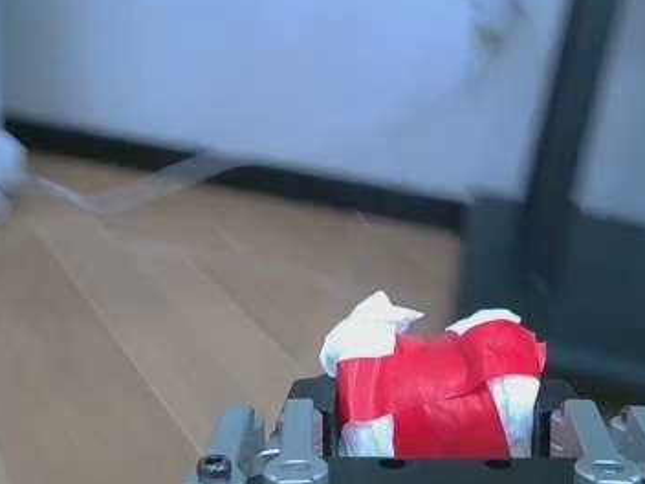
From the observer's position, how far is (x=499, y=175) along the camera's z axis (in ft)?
3.47

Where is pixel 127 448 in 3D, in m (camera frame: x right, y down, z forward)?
(-0.160, 0.171, 0.612)

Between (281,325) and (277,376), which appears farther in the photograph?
(281,325)

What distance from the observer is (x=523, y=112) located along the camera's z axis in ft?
3.34

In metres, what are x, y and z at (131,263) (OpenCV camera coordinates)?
(-0.231, 0.026, 0.901)

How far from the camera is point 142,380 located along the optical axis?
0.70 metres

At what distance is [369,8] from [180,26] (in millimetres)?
280

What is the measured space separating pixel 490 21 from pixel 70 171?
26.20 inches

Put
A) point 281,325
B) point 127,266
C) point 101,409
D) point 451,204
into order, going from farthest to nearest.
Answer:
point 451,204, point 127,266, point 281,325, point 101,409

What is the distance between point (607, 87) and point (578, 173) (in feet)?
1.04

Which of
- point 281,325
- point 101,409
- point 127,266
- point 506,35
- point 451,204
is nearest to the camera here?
point 101,409

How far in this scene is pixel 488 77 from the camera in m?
1.01

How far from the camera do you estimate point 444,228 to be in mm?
1101

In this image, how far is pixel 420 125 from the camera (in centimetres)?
105.4

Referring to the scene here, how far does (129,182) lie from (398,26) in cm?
46.9

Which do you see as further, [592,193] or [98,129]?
[98,129]

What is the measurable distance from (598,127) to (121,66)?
0.71m

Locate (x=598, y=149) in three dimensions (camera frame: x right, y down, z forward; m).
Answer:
(0.401, -0.134, 1.004)

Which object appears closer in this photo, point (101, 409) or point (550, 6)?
point (101, 409)

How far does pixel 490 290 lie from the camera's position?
0.75m

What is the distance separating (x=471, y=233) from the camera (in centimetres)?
88.0

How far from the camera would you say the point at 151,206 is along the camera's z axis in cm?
105.5

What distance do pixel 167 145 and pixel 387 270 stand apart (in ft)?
1.36
